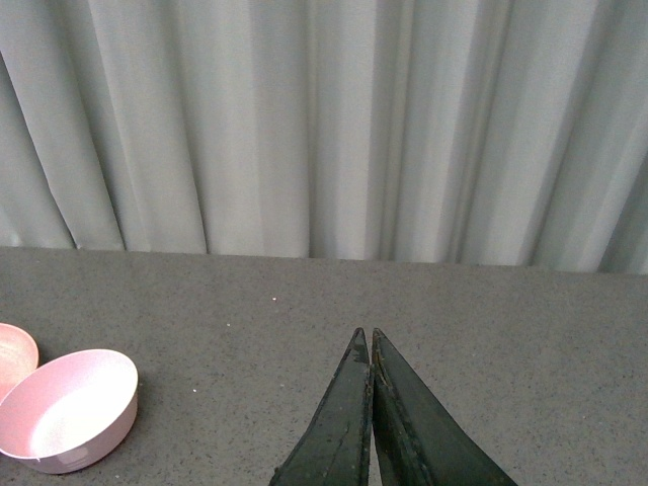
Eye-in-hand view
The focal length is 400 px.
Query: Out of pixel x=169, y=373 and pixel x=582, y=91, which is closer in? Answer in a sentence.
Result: Between pixel x=169, y=373 and pixel x=582, y=91, the lens is nearest to pixel x=169, y=373.
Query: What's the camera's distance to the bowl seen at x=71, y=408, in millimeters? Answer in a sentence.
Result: As far as I can tell, the bowl seen at x=71, y=408 is 409 millimeters from the camera.
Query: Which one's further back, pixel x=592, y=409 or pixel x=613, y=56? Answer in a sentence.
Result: Seen from the camera, of pixel x=592, y=409 and pixel x=613, y=56 the further one is pixel x=613, y=56.
